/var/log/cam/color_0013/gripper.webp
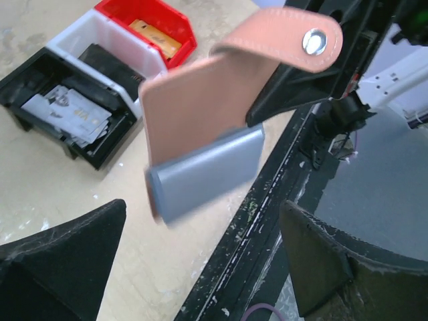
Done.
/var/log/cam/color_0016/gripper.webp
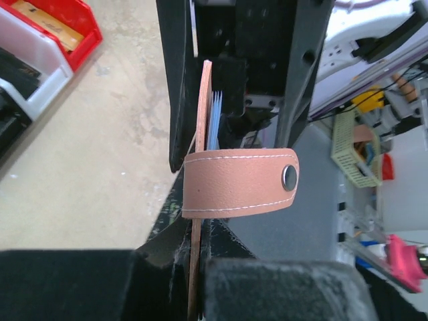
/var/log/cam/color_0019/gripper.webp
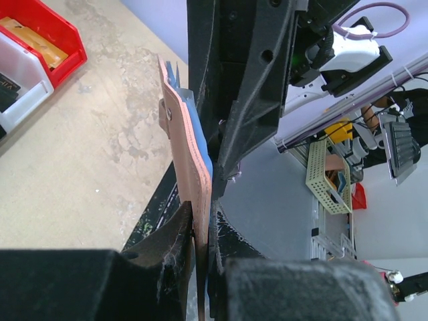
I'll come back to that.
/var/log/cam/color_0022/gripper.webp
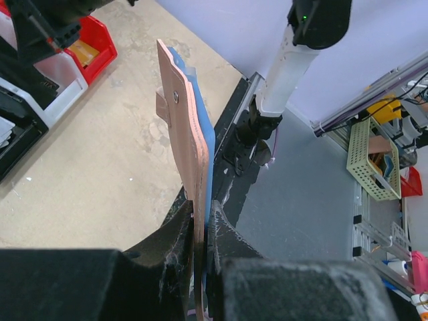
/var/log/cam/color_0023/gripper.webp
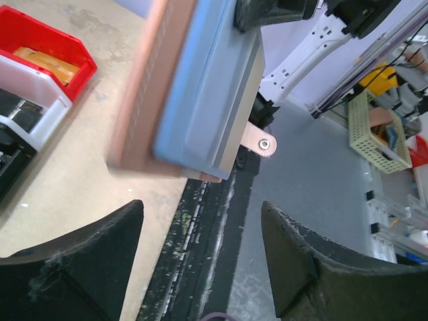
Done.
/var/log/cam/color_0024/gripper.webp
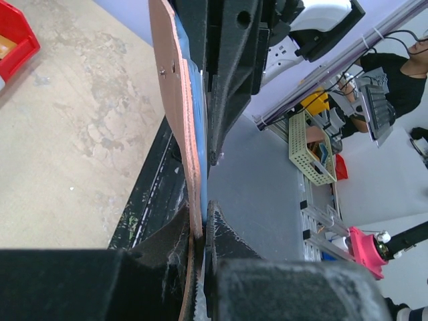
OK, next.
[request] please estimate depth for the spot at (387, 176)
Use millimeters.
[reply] 2844 millimeters
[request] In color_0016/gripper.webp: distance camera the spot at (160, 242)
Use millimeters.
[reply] 85 millimeters
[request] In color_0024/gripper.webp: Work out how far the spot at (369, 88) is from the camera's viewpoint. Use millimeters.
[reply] 687 millimeters
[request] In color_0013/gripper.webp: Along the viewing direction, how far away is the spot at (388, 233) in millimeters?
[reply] 624 millimeters
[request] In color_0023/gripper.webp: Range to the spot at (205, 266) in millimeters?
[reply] 484 millimeters
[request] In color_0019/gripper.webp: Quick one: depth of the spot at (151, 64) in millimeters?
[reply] 727 millimeters
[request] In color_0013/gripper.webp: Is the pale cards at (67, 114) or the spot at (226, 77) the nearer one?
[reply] The spot at (226, 77)
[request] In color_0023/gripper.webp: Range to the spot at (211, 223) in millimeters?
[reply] 534 millimeters
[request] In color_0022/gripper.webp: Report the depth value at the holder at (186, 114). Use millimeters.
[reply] 111 millimeters
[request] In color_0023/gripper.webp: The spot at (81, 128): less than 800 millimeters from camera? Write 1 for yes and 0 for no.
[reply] 1
